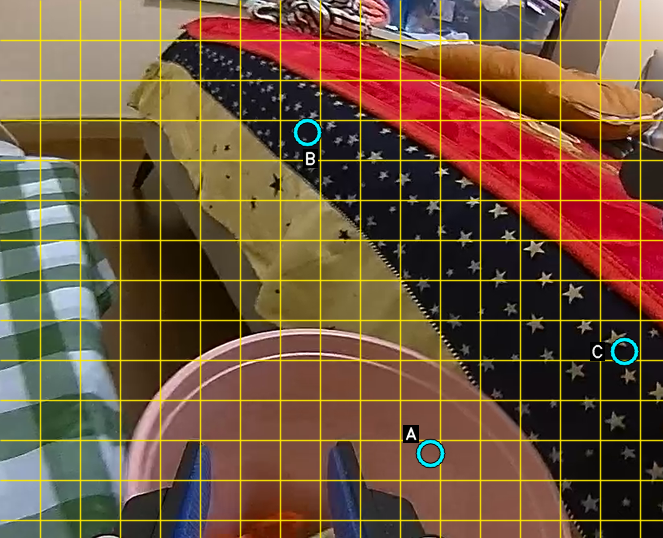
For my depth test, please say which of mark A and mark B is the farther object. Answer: mark B
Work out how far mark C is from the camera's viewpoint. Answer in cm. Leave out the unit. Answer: 24.8
